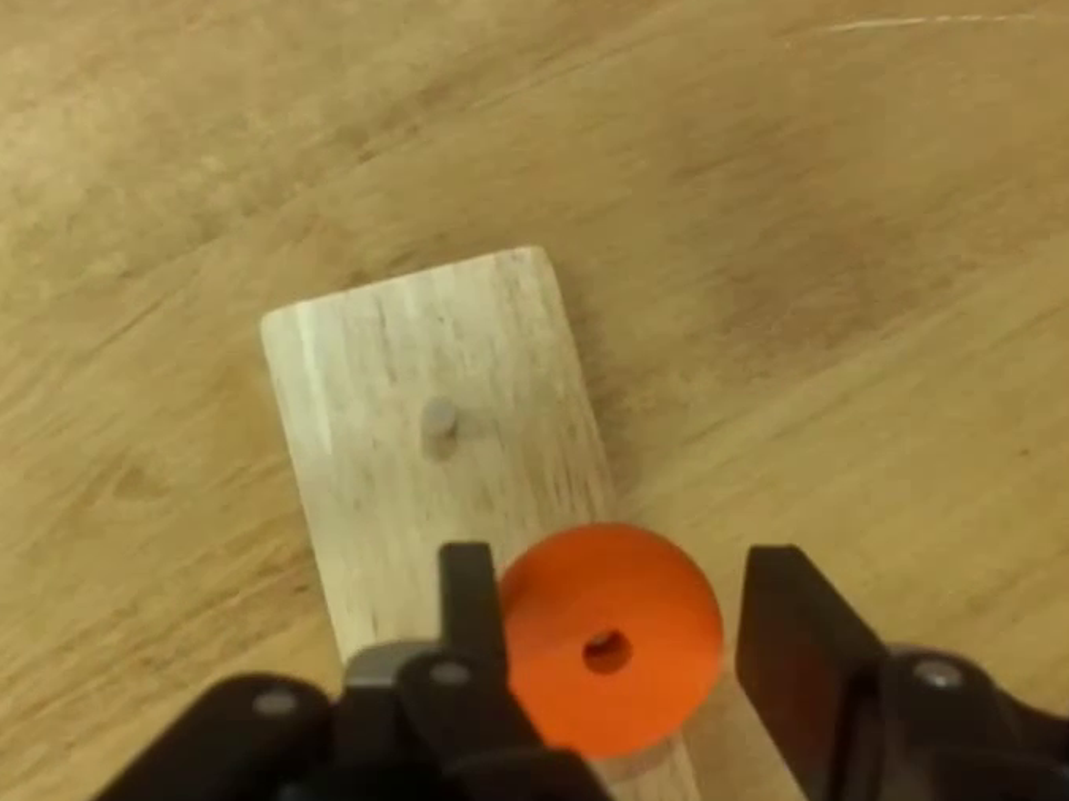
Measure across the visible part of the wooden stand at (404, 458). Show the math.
Real span ≈ 5.4 cm
Edge pixels: (298, 487), (591, 410)
Apparent span = √((591 − 298)² + (487 − 410)²) = 303 px
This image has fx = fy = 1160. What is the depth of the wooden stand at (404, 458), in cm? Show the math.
Distance from the camera = focal length × real span / apparent span = 1160 × 5.4 / 303 = 20.7 cm
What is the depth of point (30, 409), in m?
0.216
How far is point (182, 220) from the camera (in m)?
0.220
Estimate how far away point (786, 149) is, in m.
0.224
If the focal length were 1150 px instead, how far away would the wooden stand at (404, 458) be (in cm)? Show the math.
Distance from the camera = focal length × real span / apparent span = 1150 × 5.4 / 303 = 20.5 cm
